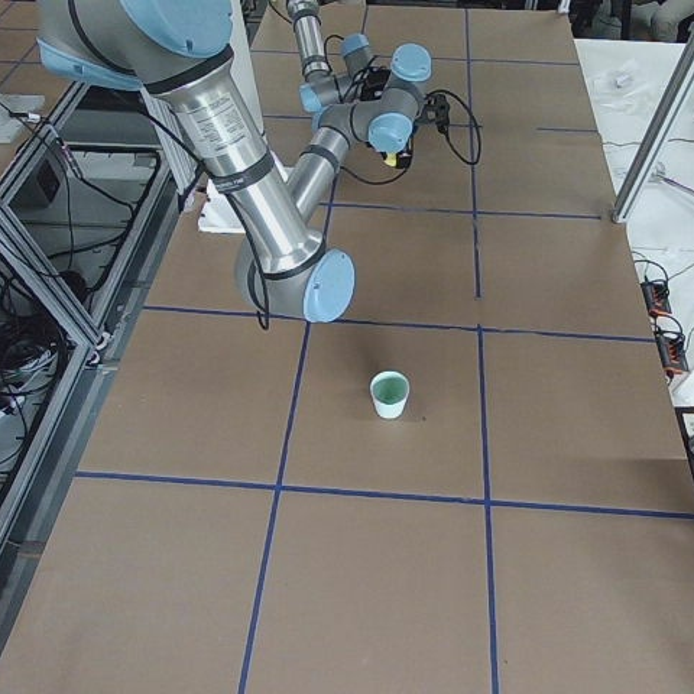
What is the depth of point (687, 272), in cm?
147.3
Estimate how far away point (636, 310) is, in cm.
127.3
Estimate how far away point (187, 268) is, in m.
1.346
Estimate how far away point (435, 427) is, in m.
1.096
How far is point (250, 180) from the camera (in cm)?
71.5
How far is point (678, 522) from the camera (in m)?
0.980
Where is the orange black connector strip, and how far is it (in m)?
(673, 347), 1.287 m
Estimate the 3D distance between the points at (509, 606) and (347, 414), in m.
0.462
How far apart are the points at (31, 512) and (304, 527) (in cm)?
136.1
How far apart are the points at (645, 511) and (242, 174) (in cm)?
91.2
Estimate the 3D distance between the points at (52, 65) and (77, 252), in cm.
192.8
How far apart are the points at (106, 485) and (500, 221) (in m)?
1.122
